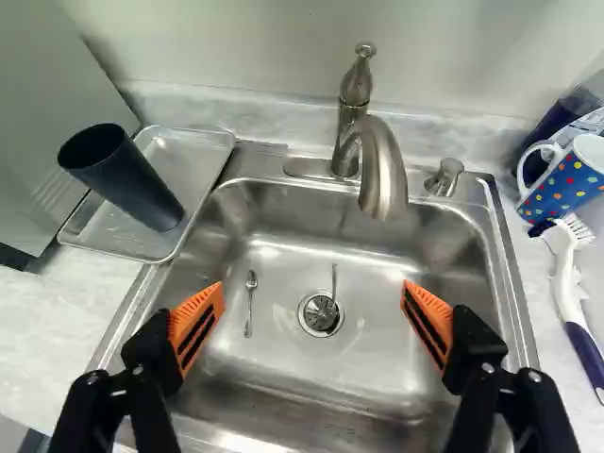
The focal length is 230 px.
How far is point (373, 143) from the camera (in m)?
0.232
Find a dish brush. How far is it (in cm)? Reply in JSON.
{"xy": [566, 283], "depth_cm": 33.7}
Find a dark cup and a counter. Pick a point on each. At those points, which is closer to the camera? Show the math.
Dark cup: at (128, 178), depth ~ 30.8 cm
Counter: at (533, 274), depth ~ 36.9 cm
Depths: 30.8 < 36.9
Closer to the camera: dark cup
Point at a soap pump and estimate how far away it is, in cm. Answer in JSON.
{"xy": [444, 176], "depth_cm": 41.9}
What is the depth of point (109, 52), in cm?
44.7
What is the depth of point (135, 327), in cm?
34.3
